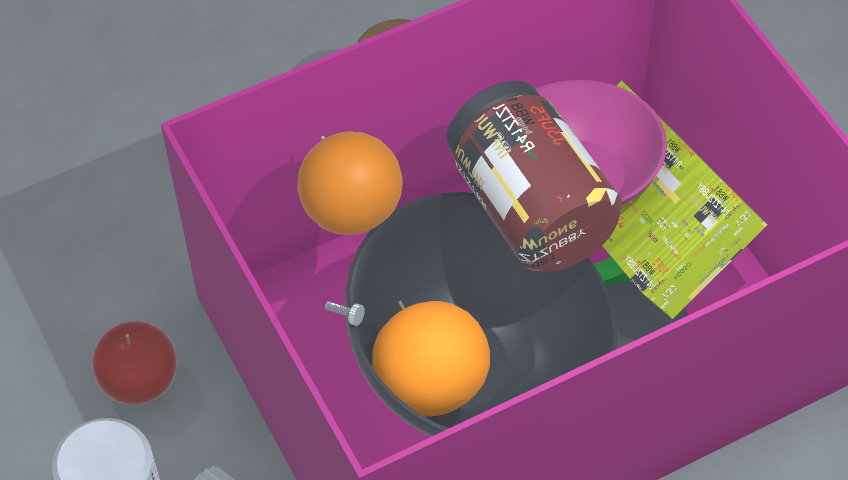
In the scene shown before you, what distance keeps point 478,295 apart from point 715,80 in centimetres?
23.8

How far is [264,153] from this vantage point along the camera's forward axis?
1367mm

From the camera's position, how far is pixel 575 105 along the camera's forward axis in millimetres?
1424

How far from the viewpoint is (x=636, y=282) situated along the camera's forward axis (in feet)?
4.394

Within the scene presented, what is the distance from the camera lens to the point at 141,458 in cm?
126.2

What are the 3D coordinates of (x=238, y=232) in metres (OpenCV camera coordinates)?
(-0.138, -0.006, 1.428)

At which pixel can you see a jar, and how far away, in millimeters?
(533, 176), 1263 millimeters

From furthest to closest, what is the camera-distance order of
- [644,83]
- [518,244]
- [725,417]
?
1. [644,83]
2. [725,417]
3. [518,244]

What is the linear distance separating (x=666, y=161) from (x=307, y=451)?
1.103 feet

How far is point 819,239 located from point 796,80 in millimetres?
129

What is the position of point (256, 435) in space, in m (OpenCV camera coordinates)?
(-0.123, 0.144, 1.407)

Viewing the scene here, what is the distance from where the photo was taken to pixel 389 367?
4.152 feet

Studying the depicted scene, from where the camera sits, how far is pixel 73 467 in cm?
125.9

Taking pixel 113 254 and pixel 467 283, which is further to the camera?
pixel 113 254

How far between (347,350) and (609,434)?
0.250 meters

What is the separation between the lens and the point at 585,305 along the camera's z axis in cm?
136.9

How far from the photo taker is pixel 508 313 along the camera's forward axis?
4.589 ft

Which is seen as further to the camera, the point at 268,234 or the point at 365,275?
the point at 268,234
